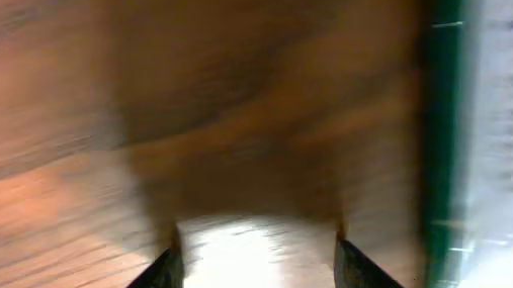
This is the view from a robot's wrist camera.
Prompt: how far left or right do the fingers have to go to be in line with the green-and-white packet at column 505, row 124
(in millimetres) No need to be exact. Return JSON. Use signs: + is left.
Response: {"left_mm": -65}

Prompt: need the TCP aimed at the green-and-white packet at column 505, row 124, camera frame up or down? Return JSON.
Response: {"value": "up"}

